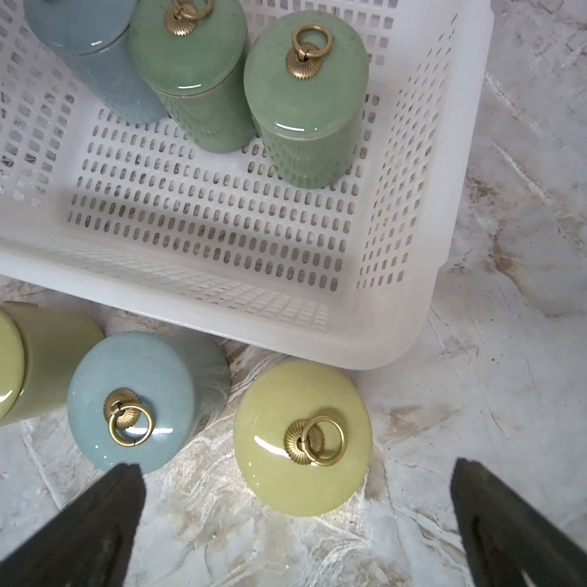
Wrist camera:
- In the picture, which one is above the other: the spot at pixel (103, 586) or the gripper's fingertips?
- The gripper's fingertips appear above the spot at pixel (103, 586) in the picture.
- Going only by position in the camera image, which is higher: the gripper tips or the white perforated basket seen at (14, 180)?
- The white perforated basket seen at (14, 180) is higher in the camera image.
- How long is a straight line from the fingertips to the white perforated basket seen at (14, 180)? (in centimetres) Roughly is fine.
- roughly 31 cm
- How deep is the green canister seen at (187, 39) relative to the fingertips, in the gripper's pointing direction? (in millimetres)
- Around 186 mm to go.
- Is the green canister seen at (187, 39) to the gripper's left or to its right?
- Looks like left.
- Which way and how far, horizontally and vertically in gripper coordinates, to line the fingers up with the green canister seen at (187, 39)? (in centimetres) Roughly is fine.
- Shift 7 cm left and 13 cm up.
